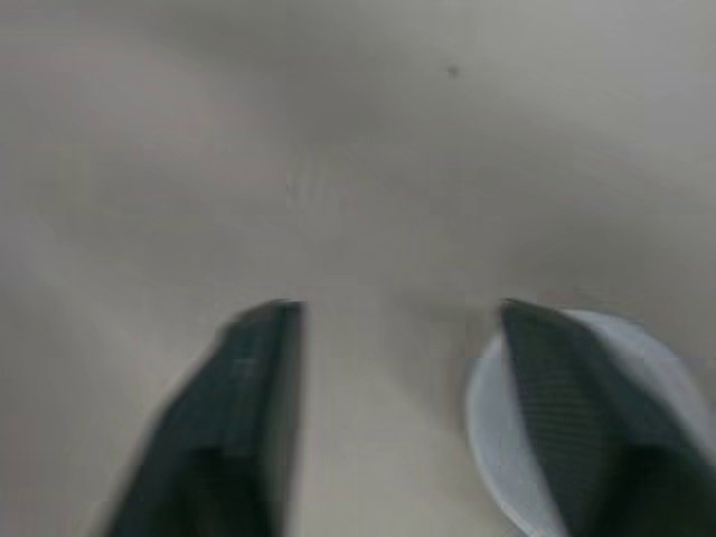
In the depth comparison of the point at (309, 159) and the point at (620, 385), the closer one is the point at (620, 385).
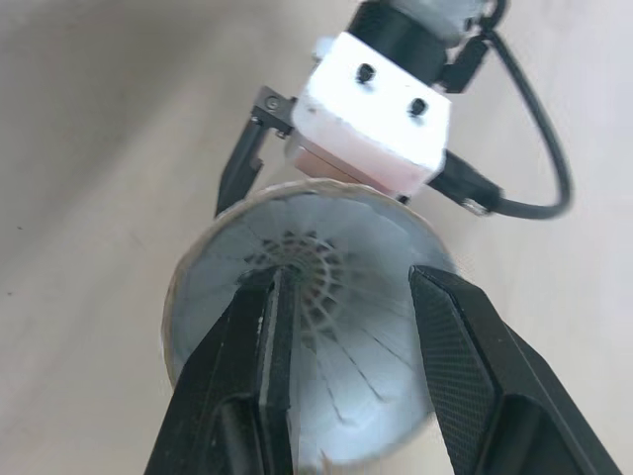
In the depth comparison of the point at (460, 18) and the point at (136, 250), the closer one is the point at (460, 18).
